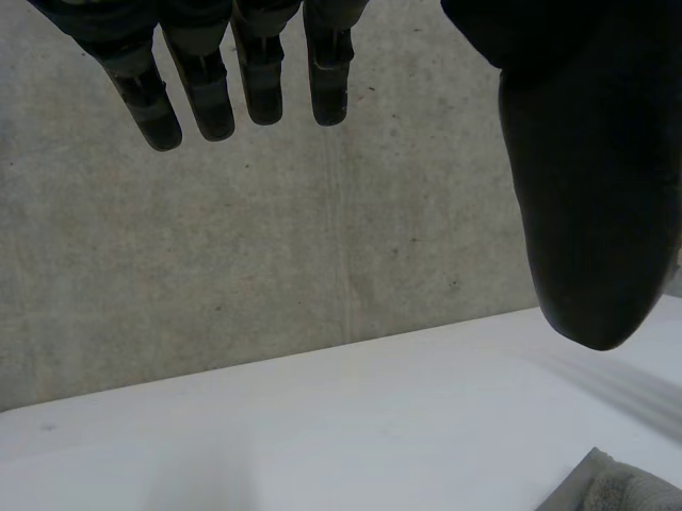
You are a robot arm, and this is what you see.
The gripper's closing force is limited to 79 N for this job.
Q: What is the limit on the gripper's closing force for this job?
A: The gripper's closing force is limited to 79 N.
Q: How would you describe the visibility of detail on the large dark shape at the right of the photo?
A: It is so dark that very little surface detail can be seen on it.
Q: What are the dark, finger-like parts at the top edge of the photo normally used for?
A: They are normally used for gripping and holding objects.
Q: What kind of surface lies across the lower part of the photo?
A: A plain white surface.
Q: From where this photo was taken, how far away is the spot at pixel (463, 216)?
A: 0.764 m
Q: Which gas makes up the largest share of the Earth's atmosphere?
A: Nitrogen makes up the largest share of the Earth's atmosphere.
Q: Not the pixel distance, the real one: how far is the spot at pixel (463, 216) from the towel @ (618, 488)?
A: 0.514 m
